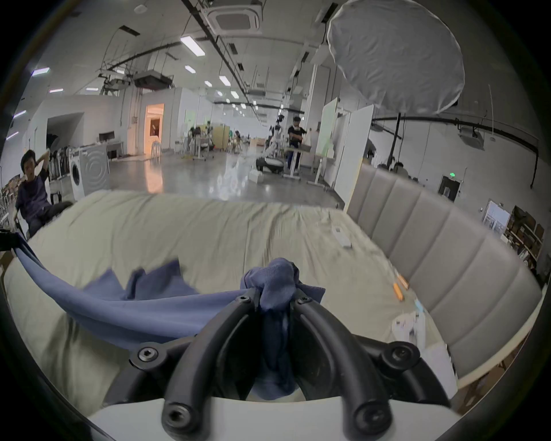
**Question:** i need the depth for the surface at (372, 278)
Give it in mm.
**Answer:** Its depth is about 489 mm.

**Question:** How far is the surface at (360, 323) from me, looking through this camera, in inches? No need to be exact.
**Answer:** About 13 in.

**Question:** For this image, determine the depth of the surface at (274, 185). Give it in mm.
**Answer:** Looks like 3074 mm.

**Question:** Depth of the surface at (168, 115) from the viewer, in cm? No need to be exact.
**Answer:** Roughly 478 cm.

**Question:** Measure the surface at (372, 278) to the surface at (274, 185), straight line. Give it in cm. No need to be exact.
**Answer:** Close to 275 cm.

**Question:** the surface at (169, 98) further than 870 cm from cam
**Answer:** nope

